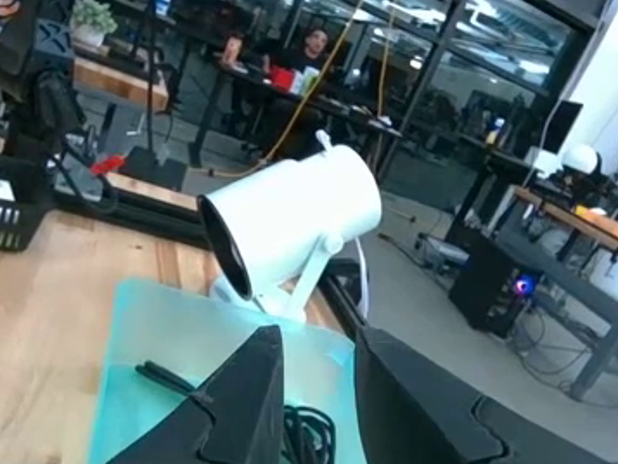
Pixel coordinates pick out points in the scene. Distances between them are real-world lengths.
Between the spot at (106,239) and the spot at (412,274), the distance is 3.29 m.
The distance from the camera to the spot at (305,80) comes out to 3.89 m.
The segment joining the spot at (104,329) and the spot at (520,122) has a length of 4.64 m.
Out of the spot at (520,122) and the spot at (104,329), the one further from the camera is the spot at (520,122).
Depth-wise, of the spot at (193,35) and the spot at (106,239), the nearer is the spot at (106,239).
